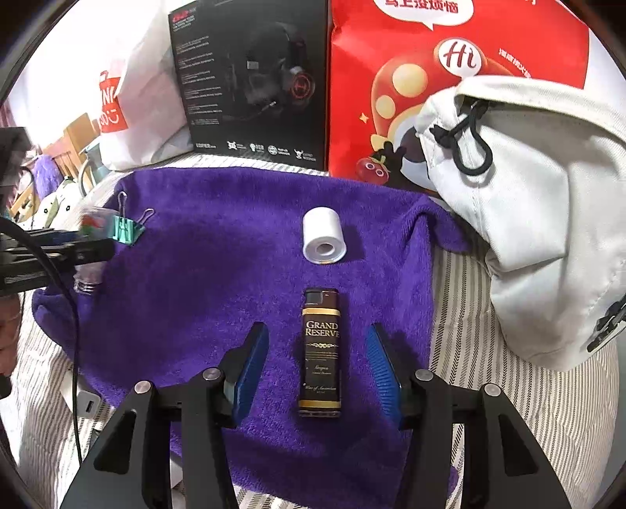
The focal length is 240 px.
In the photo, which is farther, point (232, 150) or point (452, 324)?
point (232, 150)

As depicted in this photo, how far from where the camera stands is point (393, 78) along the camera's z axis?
0.446 feet

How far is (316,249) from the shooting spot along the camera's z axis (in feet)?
0.54

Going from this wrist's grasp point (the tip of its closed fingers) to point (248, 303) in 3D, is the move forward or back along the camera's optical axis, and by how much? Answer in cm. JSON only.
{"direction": "forward", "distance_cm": 2.9}

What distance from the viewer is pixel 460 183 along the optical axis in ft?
0.37

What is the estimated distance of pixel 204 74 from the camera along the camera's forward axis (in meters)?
0.19

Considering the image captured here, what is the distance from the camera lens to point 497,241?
3.94 inches

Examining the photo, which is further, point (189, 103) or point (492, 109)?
point (189, 103)

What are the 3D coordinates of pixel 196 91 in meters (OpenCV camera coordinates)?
(-0.154, -0.222, 0.215)

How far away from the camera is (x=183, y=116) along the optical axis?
0.843 feet

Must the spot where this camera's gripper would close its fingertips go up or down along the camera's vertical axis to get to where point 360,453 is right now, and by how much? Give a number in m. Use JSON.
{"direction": "down", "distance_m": 0.065}

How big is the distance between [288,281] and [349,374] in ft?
0.25

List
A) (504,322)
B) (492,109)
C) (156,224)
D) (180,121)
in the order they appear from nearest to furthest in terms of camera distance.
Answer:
(492,109) → (504,322) → (156,224) → (180,121)

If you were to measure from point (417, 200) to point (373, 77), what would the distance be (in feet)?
0.35

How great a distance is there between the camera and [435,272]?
0.581 feet

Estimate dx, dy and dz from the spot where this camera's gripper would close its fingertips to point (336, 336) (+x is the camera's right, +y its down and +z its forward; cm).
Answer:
(1.0, 0.4, 0.5)

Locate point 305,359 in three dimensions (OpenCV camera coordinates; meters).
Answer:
(-0.007, 0.052, 0.127)

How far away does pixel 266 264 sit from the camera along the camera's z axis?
17.6cm

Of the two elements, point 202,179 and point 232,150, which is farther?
point 232,150

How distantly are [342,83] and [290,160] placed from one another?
0.385 feet

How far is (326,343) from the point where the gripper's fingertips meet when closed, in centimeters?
0.9

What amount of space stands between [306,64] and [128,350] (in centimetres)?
28.5

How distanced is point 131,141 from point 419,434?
420 millimetres

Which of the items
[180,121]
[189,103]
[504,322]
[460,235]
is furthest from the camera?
[180,121]

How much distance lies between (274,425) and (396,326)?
0.09m

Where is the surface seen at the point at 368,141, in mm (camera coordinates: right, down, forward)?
(46, -111, 191)

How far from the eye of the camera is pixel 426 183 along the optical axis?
0.19 meters
